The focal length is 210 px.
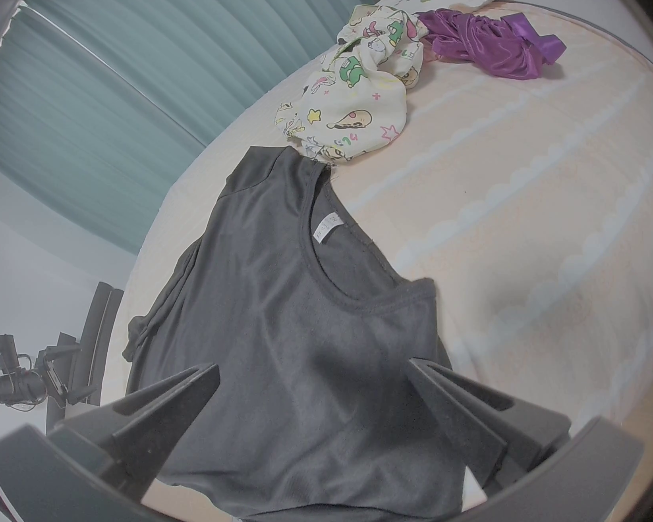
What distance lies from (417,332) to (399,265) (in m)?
0.053

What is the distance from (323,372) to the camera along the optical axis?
132 millimetres

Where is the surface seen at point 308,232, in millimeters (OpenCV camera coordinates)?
(-18, -29, 204)

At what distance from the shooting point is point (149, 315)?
33.8cm

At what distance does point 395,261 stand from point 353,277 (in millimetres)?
34

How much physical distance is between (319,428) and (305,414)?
15 mm

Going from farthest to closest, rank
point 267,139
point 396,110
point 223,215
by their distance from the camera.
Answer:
point 267,139 > point 223,215 > point 396,110

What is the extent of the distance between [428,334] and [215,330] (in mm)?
214

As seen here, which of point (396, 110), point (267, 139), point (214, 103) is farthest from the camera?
point (214, 103)

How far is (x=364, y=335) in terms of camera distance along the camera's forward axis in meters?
0.132

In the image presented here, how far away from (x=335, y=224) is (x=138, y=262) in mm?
1007

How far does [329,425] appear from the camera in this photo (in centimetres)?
10.9

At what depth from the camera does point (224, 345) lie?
0.619 ft

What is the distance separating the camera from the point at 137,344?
12.31 inches

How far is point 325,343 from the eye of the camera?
0.142 m

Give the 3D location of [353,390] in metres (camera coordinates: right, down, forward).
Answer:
(0.018, 0.080, 0.115)

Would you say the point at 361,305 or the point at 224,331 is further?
the point at 224,331

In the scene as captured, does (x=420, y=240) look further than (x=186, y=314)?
No

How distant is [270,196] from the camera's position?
270 millimetres

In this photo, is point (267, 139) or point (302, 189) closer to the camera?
point (302, 189)

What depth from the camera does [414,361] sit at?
9.1cm

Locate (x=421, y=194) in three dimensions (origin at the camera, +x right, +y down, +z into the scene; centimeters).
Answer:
(8.2, -5.7, 16.5)

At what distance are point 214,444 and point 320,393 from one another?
0.138m
